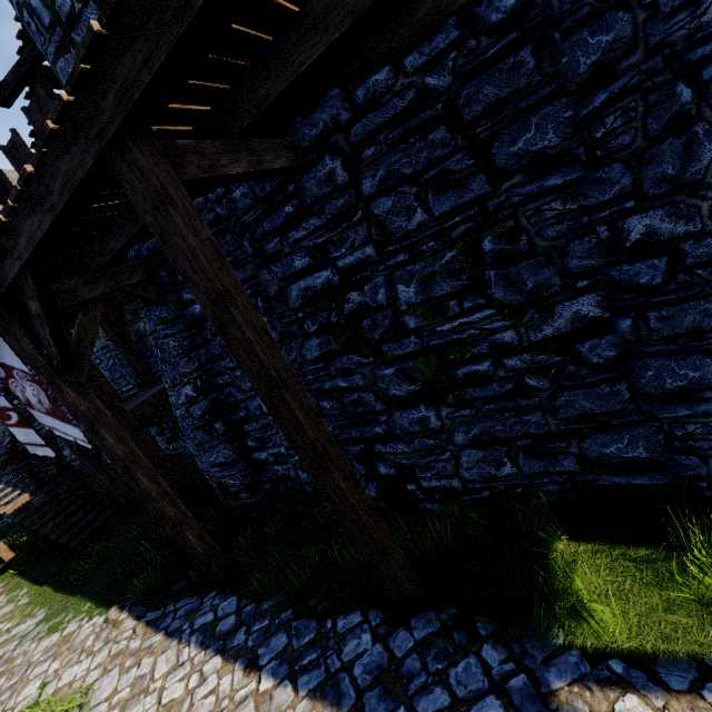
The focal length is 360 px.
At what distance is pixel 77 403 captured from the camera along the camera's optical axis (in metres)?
5.29

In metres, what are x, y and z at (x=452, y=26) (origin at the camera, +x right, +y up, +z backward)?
(0.95, 3.24, -3.50)

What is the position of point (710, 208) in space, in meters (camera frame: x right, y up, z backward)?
(2.98, 1.24, -3.00)

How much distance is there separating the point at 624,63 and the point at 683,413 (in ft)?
10.6

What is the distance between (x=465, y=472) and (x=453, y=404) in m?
1.02

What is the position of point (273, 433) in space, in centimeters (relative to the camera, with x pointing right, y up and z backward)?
(-155, -145, -666)

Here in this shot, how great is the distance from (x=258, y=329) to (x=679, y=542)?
15.2 ft

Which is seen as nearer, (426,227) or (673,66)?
(673,66)

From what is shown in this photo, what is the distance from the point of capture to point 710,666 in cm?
273

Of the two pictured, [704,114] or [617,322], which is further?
[617,322]

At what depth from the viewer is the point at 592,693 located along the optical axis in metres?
2.93

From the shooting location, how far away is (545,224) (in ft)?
12.1

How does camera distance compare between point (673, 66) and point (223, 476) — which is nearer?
point (673, 66)

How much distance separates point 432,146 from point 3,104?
14.4 meters

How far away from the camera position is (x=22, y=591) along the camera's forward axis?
9.66m

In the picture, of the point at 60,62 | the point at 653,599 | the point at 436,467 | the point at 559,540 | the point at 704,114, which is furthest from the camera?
the point at 60,62

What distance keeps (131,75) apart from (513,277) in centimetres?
371

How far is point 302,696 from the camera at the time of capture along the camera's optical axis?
3957 millimetres

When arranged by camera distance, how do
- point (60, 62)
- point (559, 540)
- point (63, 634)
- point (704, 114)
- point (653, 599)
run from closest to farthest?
1. point (704, 114)
2. point (653, 599)
3. point (559, 540)
4. point (60, 62)
5. point (63, 634)

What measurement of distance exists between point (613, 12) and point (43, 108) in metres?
13.9

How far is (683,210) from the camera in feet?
10.1

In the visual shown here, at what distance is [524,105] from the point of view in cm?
342

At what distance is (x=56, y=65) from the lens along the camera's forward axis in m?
6.00
